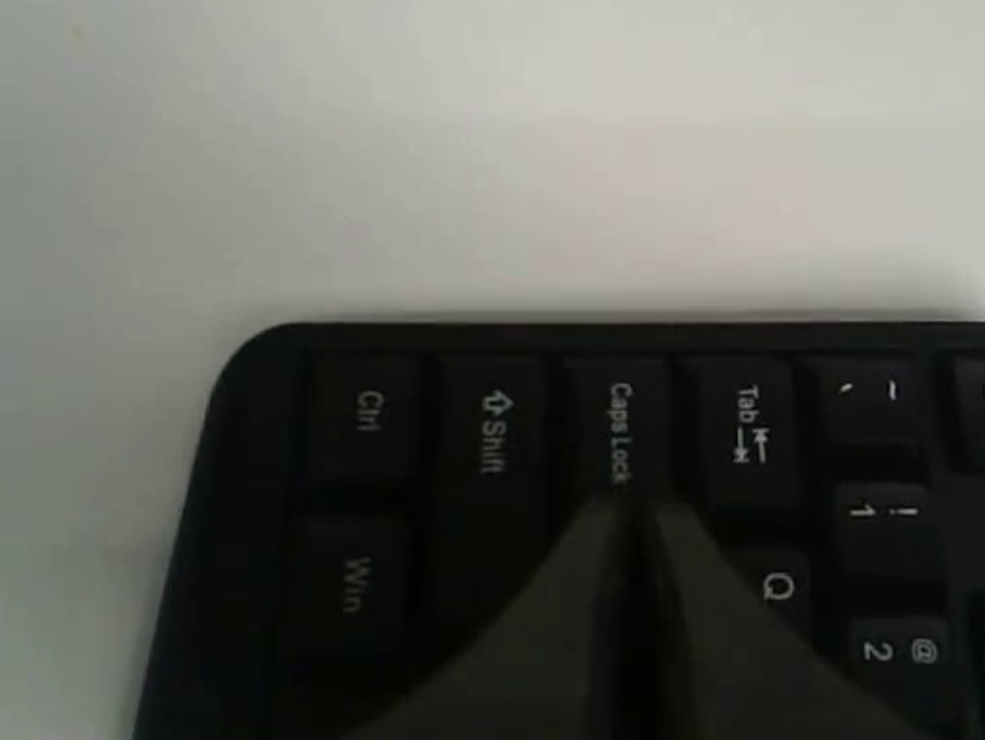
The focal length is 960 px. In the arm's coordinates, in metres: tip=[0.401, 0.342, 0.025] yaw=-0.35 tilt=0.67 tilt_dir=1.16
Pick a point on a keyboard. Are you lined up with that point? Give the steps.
Keyboard: pixel (906, 481)
Going straight down, the gripper lands at: (618, 621)
Error right in the image ≈ 0.040 m
Error up in the image ≈ 0.020 m
Image right, in the arm's axes = (cos(yaw), sin(yaw)) = (cos(-0.35), sin(-0.35)) = (0.939, -0.343)
Image up, in the arm's axes = (-sin(yaw), cos(yaw)) = (0.343, 0.939)
Move = error right × image right + error up × image up = 0.040 × (0.939, -0.343) + 0.020 × (0.343, 0.939) = (0.044, 0.005) m
Goal = tip + move = (0.401, 0.342) + (0.044, 0.005) = (0.445, 0.347) m
Length of the move = √(0.044² + 0.005²) = 0.044 m
Lined up (within 0.02 m)? 0.044 ≥ 0.02, so no
